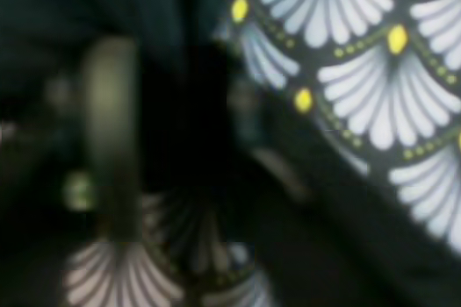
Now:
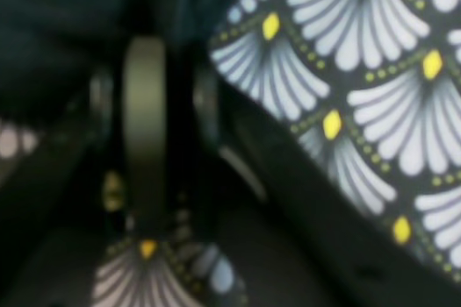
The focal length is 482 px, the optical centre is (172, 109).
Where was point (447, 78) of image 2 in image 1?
[411, 52]
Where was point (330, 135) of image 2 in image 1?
[302, 113]
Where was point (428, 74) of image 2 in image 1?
[394, 48]
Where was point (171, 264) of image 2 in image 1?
[148, 248]
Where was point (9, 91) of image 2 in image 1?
out of view
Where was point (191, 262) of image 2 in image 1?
[167, 245]
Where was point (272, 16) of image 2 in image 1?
out of view
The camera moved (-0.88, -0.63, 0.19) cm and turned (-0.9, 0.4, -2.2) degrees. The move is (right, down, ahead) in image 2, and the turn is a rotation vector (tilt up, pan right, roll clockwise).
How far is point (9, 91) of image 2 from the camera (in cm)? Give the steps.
Match in image 1: out of view, so can't triangulate
Estimated depth: about 11.6 cm
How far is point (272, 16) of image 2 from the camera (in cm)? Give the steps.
Match in image 1: out of view, so can't triangulate
Estimated depth: about 11.8 cm
